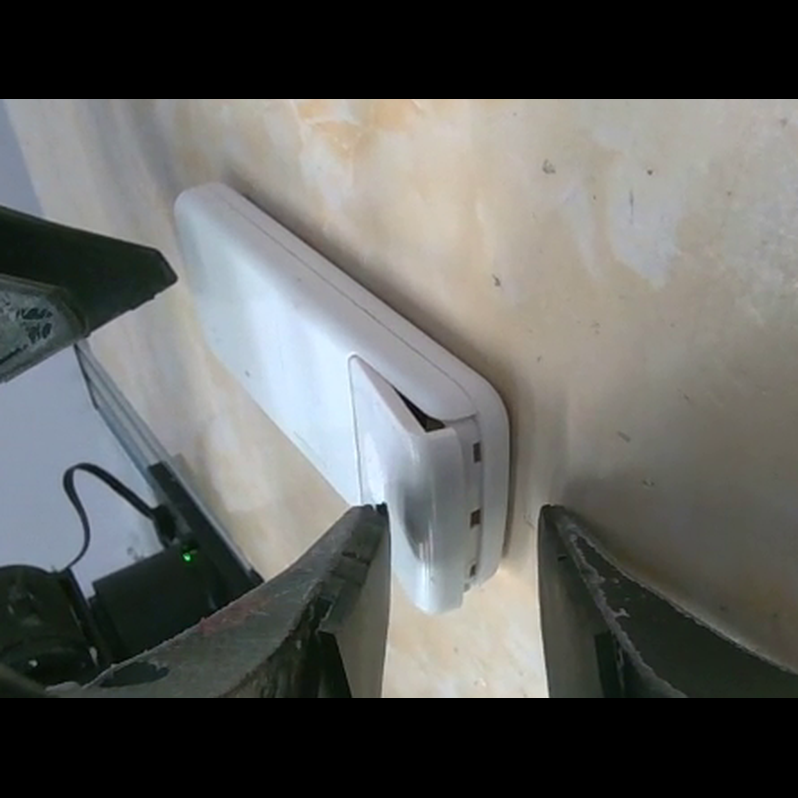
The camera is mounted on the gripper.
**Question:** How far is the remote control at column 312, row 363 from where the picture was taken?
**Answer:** about 174 millimeters

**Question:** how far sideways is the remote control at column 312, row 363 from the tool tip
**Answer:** left: 34 millimeters

